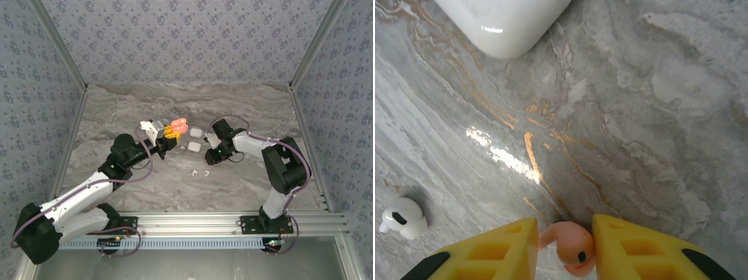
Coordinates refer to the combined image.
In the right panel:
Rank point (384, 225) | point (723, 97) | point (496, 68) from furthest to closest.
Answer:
point (384, 225) > point (496, 68) > point (723, 97)

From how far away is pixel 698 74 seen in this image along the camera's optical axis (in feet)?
0.240

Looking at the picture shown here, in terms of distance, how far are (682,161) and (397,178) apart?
14.0 cm

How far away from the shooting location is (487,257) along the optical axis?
7.2 centimetres

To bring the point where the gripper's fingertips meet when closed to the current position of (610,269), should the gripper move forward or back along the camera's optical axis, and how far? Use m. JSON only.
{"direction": "back", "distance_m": 0.029}

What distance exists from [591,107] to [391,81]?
0.099 meters

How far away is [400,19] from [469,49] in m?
0.038

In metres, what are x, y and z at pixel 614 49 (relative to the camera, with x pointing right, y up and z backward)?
(0.018, 0.032, -0.079)

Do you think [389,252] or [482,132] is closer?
[482,132]

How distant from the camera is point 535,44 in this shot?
0.087 meters

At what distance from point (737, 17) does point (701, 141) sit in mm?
39

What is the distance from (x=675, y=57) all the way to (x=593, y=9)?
3.2 cm

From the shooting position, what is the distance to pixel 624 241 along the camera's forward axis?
7.1 centimetres

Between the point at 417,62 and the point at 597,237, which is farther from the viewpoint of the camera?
the point at 417,62

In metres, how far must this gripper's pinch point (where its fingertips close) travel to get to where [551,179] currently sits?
0.020

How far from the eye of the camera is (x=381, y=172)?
4.95 inches

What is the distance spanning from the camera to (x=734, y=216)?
0.258 ft

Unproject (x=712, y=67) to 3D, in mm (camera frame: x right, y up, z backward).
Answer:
(48, 23, -72)

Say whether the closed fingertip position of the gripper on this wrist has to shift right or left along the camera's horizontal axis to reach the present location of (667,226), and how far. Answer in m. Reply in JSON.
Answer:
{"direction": "right", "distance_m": 0.039}

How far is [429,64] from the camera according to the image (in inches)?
4.02

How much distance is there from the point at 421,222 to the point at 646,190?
0.369 ft

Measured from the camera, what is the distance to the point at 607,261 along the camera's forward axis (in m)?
0.067

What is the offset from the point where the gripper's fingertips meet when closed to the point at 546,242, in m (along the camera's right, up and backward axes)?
(-0.008, -0.008, -0.003)

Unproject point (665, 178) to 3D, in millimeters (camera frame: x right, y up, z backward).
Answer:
(38, -14, -83)

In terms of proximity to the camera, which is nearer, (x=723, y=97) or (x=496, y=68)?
(x=723, y=97)

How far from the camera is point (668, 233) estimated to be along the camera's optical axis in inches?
3.40

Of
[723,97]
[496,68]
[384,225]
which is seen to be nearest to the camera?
[723,97]
